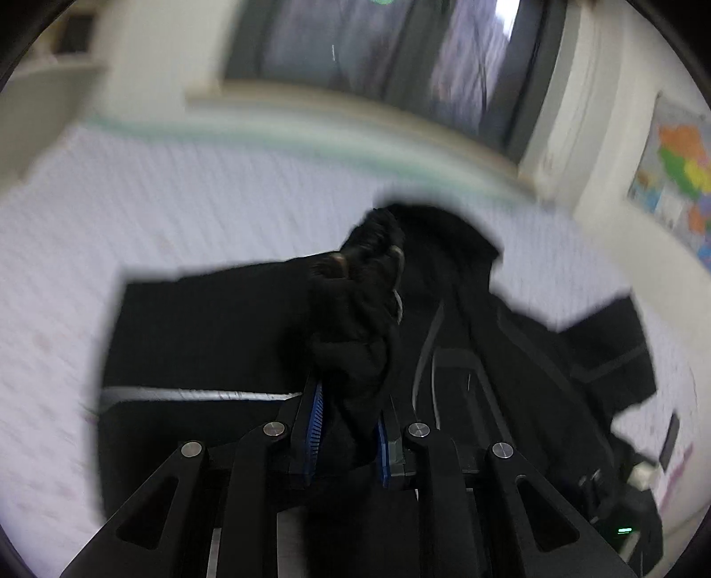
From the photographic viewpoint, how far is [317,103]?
63.5 centimetres

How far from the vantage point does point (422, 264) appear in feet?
1.250

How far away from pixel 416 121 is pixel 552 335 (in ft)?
2.672

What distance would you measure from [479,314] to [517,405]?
139mm

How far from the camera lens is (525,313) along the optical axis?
39.9 cm

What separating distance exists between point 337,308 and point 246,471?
0.201 ft

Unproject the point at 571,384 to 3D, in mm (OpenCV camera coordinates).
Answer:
(321, 119, 291)

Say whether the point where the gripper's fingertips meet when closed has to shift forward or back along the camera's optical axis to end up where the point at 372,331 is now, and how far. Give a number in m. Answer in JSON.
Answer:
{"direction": "back", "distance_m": 0.033}

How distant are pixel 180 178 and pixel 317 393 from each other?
23.87 inches

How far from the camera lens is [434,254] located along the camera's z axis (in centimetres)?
41.1

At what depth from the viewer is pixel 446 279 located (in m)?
0.371

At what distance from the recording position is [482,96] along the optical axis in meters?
0.749

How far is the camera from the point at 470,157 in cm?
78.2

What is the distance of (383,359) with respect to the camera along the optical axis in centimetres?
9.6

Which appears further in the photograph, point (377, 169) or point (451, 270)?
point (377, 169)

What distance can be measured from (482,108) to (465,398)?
1.086 metres

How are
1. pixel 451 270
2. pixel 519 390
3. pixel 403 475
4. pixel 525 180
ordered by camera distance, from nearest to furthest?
1. pixel 403 475
2. pixel 519 390
3. pixel 451 270
4. pixel 525 180

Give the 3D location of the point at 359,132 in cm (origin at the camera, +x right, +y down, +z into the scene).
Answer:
(2.5, -50.5, 70.2)

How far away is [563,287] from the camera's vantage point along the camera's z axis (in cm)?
60.3

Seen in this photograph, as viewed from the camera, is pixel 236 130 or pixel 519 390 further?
pixel 236 130

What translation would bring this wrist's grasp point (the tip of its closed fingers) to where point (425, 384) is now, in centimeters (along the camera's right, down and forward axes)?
(6.9, 4.1, 10.9)

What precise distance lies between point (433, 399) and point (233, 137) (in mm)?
819

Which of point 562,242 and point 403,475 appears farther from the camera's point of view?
point 562,242

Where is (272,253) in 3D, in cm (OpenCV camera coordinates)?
(-11.7, -7.3, 39.1)

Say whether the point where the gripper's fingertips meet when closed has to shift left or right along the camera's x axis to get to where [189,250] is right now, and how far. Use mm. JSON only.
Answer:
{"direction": "left", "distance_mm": 228}

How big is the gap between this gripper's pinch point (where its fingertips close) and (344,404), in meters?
0.040

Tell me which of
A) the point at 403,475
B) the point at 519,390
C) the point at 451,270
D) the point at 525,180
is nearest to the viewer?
the point at 403,475
